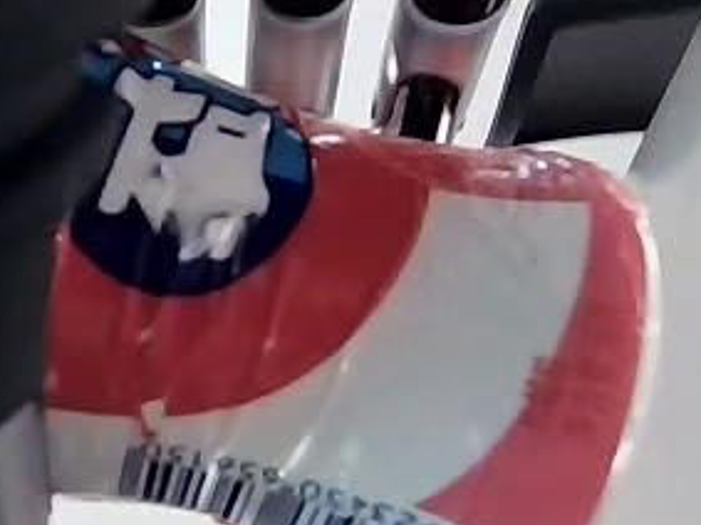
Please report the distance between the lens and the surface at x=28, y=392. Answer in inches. 2.7
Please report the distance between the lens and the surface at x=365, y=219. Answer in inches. 3.8
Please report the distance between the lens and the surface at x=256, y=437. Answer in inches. 3.5
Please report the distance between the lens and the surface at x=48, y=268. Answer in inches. 2.5
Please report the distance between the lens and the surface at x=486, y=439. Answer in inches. 3.8
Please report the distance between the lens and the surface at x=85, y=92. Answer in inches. 2.5
